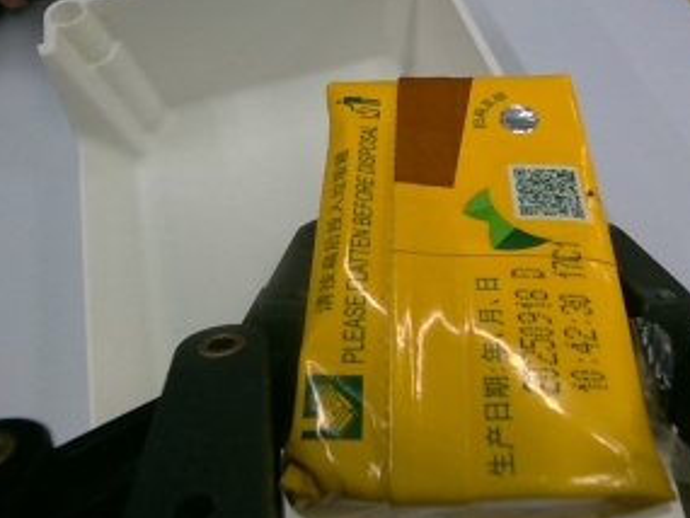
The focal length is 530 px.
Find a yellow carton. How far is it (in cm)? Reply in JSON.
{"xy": [470, 395], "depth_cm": 6.7}
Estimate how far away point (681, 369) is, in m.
0.075
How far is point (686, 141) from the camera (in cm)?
31.1
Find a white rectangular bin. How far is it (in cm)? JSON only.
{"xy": [197, 59], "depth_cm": 29.2}
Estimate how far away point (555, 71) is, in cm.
33.8
